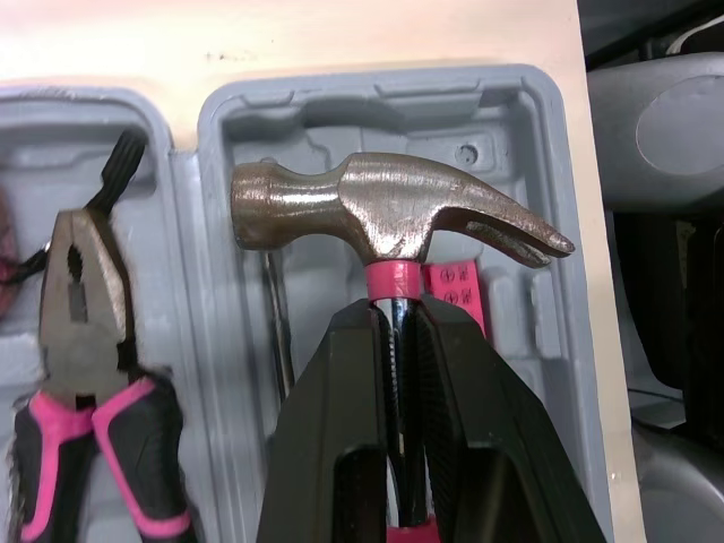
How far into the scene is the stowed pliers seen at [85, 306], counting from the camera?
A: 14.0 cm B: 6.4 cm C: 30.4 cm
A
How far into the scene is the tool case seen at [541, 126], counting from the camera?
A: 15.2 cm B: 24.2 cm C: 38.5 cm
A
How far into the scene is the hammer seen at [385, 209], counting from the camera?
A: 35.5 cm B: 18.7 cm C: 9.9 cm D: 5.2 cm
C
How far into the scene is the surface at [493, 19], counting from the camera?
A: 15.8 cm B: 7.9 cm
A
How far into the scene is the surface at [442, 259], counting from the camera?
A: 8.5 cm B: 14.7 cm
B
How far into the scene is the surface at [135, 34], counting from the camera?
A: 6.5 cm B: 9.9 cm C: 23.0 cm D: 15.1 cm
D
